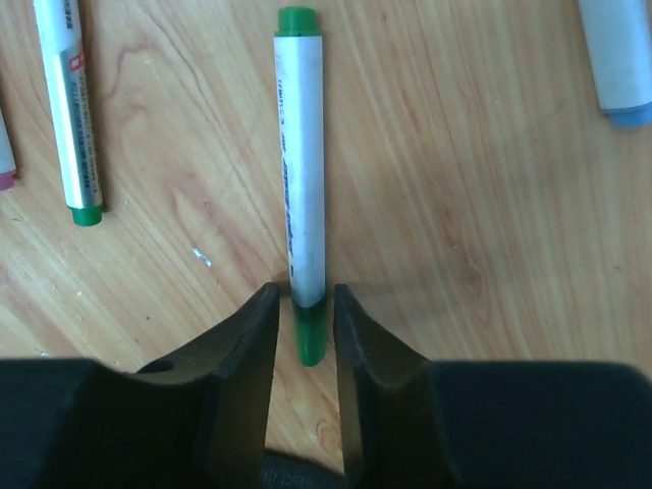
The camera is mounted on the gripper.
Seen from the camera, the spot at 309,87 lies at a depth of 11 cm.
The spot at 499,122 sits 12 cm from the camera.
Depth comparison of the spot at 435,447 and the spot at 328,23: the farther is the spot at 328,23.
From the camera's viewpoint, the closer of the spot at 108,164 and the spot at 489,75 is the spot at 489,75.
